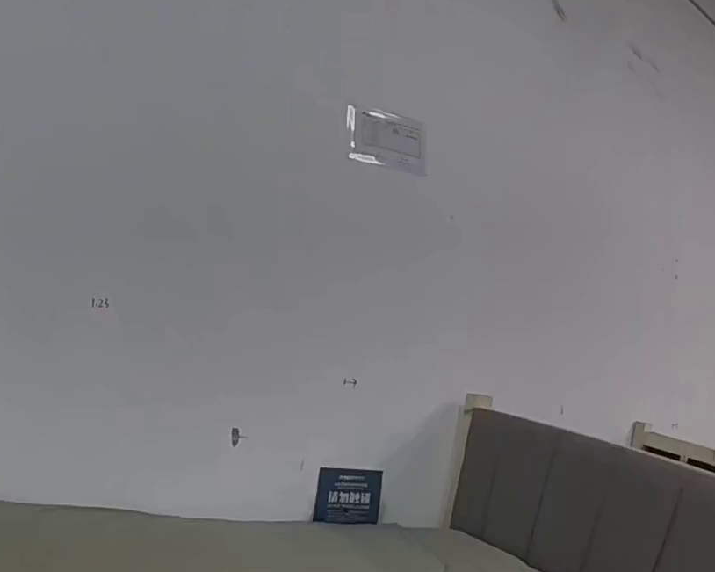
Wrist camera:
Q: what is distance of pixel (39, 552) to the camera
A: 61.7 cm
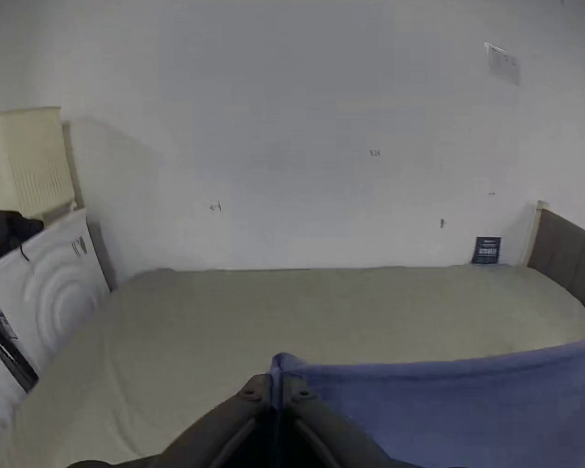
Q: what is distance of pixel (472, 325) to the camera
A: 67.4 cm
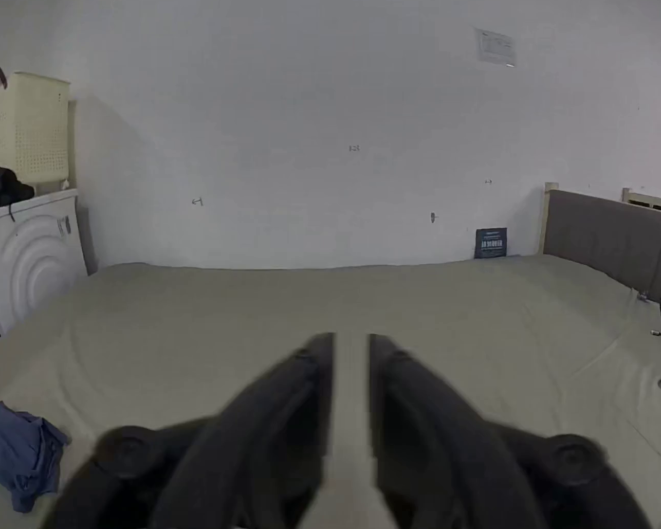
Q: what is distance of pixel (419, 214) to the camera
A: 115.3 cm
